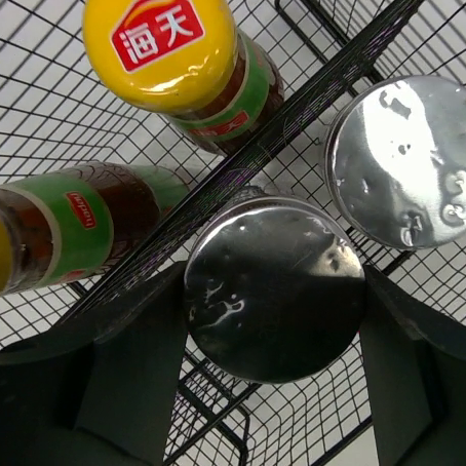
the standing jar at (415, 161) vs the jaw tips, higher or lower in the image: higher
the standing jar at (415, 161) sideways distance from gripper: right by 5 cm
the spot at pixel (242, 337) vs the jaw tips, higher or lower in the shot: lower
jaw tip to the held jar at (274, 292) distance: 3 cm
